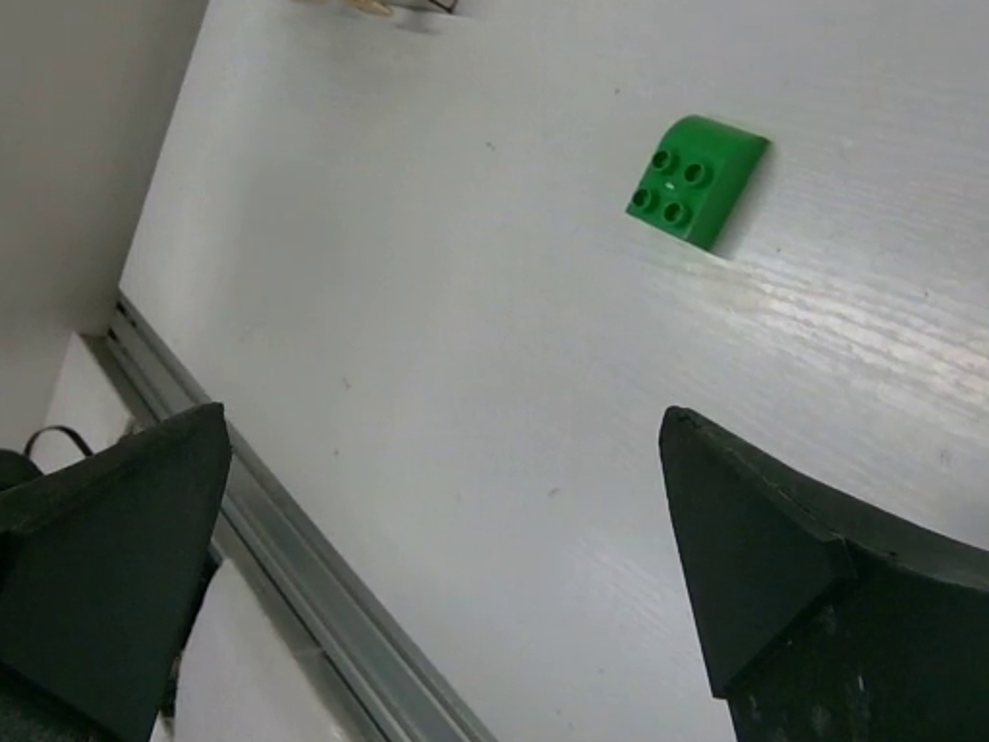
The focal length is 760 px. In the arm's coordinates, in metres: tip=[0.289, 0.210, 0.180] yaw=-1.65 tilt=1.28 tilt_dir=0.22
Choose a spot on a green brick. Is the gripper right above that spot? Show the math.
Green brick: at (700, 169)
Where the gripper would land: (789, 478)
Offset right in the picture ≈ -0.010 m
Offset up in the picture ≈ 0.112 m
Picture right, in the arm's axes = (cos(yaw), sin(yaw)) = (cos(-1.65), sin(-1.65)) = (-0.079, -0.997)
Picture up, in the arm's axes = (-sin(yaw), cos(yaw)) = (0.997, -0.079)
Move = offset right × picture right + offset up × picture up = -0.010 × (-0.079, -0.997) + 0.112 × (0.997, -0.079) = (0.112, 0.001) m
Goal = tip + move = (0.289, 0.210) + (0.112, 0.001) = (0.401, 0.211) m
Distance to move = √(0.112² + 0.001²) = 0.112 m
Lined up (within 0.02 m)? 0.112 ≥ 0.02, so no
